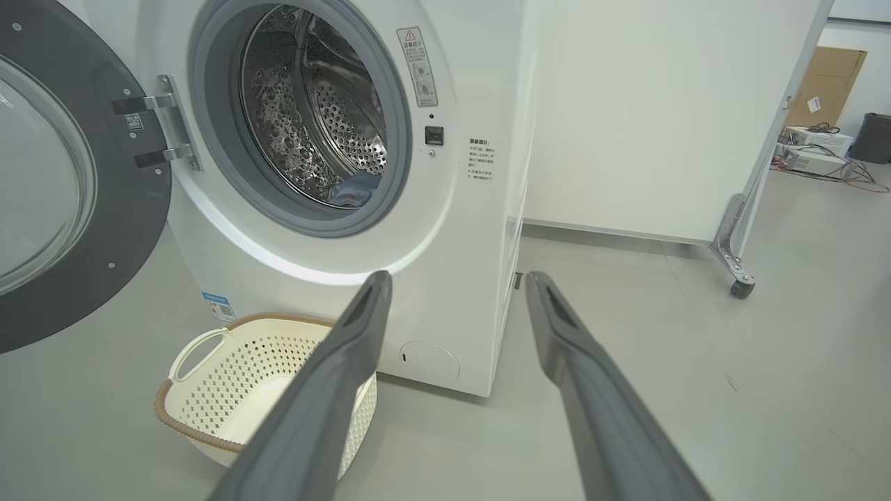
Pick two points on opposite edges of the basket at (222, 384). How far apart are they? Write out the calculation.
True span ≈ 21.0 cm
Edge pixels: (185, 435), (275, 313)
Apparent span = √((275 - 185)² + (435 - 313)²) = 152 px
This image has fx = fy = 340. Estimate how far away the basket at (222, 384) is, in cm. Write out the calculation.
Depth = focal length × true span / apparent span = 340 × 21.0 / 152 = 47.0 cm
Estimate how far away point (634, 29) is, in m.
0.718
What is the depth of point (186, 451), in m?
0.494
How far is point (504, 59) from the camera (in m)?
0.309
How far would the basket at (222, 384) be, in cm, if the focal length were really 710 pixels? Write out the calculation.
Depth = focal length × true span / apparent span = 710 × 21.0 / 152 = 98.1 cm
